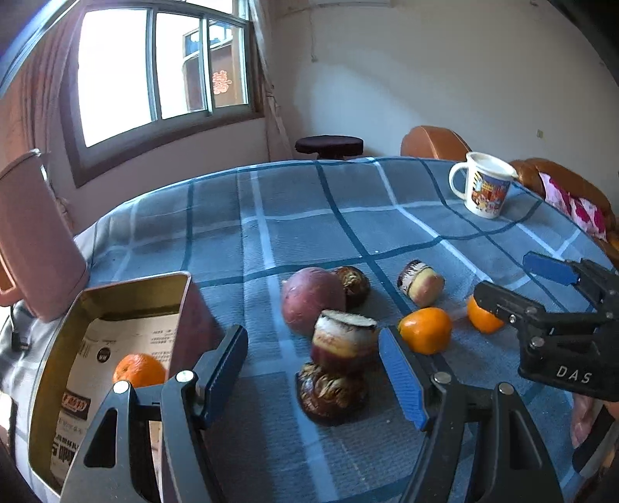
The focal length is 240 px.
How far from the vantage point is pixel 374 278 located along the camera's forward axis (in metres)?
0.228

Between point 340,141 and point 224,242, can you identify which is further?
point 340,141

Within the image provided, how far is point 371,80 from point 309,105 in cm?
70.6

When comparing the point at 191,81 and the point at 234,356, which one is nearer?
the point at 234,356

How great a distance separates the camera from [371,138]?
85.39 inches

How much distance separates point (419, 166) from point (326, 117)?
2.231 metres

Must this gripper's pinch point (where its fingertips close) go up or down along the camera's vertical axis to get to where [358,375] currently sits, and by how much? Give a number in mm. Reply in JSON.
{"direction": "down", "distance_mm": 28}

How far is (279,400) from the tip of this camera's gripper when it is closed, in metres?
0.056

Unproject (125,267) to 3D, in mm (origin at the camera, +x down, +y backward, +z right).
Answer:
(2, -250, -253)

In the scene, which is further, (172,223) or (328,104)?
(328,104)

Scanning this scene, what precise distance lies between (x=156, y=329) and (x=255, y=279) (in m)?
0.110

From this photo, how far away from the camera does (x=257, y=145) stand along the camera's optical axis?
199.9cm

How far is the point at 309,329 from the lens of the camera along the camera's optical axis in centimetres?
15.2

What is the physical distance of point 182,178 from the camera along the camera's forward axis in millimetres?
1241

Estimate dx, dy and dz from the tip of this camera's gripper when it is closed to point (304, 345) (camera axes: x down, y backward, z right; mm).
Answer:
(24, -40, -5)

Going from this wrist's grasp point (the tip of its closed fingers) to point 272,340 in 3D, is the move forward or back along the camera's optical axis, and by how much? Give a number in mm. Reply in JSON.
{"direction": "forward", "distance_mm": 43}

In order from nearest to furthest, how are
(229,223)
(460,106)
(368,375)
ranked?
(368,375), (229,223), (460,106)

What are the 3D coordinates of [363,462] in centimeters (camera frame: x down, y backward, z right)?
(11.2, -10.0, 3.0)

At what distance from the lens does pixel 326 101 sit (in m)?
2.017

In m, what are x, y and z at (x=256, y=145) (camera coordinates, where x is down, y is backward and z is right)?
(-1.142, -1.999, -0.519)

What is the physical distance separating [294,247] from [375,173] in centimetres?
20.9

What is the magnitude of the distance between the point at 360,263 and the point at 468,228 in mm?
201

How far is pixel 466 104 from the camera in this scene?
62.80 inches

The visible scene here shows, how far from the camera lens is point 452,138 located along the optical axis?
1056 millimetres

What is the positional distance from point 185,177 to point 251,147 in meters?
0.873

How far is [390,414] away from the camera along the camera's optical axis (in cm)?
12.3

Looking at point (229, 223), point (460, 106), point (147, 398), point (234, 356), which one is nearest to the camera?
point (147, 398)
